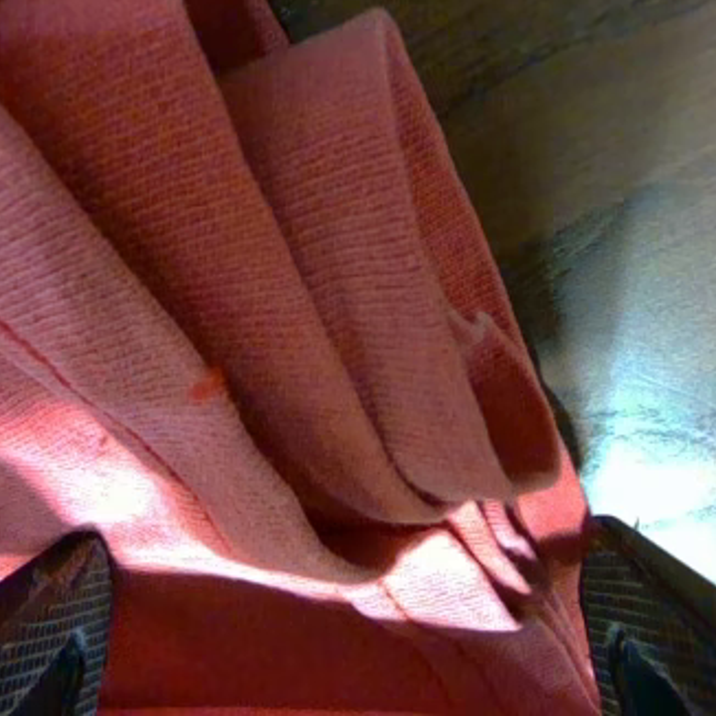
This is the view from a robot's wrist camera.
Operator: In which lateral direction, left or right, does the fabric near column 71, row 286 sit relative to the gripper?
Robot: left
